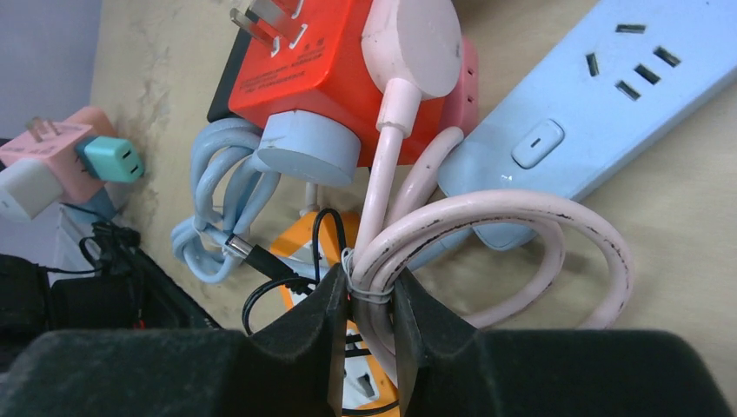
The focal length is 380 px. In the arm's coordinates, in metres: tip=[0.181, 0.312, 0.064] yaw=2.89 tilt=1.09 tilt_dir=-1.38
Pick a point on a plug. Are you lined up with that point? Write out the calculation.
Plug: pixel (109, 155)
Going straight down, the gripper lands at: (433, 276)
Gap right in the picture ≈ -0.321 m
Gap up in the picture ≈ 0.107 m
Picture right, in the arm's axes = (cos(yaw), sin(yaw)) = (cos(2.89), sin(2.89)) = (-0.969, 0.249)
Picture up, in the arm's axes = (-sin(yaw), cos(yaw)) = (-0.249, -0.969)
Move = gap right * picture right + gap up * picture up = -0.321 * (-0.969, 0.249) + 0.107 * (-0.249, -0.969) = (0.284, -0.184) m
Goal = tip + move = (0.181, 0.312) + (0.284, -0.184) = (0.465, 0.128) m
Distance to move = sqrt(0.284^2 + (-0.184)^2) = 0.338 m
Lined up (within 0.02 m)? 0.338 >= 0.02, so no
